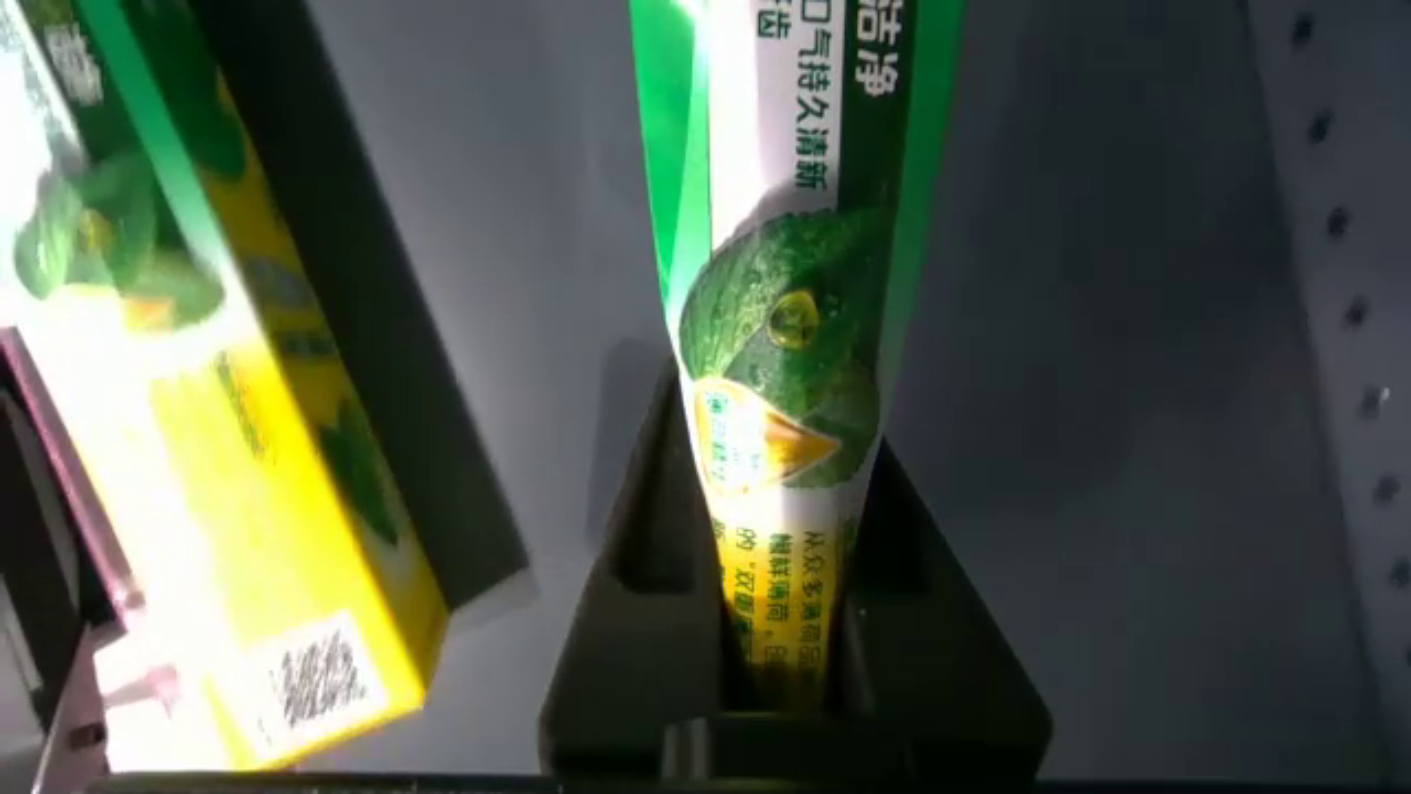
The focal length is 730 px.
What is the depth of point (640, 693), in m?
0.069
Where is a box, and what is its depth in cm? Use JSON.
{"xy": [159, 305], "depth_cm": 11.3}
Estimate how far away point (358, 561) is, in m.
0.123
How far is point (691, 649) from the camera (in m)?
0.073
